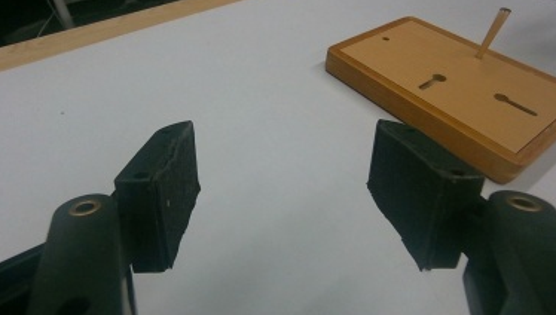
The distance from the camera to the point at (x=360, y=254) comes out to 18cm.
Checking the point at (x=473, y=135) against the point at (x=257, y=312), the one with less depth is the point at (x=257, y=312).
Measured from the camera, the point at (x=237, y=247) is 18cm away.
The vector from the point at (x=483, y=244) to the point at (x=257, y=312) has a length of 11cm.
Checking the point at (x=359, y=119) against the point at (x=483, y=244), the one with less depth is the point at (x=483, y=244).
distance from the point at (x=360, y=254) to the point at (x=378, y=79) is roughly 15cm
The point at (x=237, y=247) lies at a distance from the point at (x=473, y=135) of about 17cm.
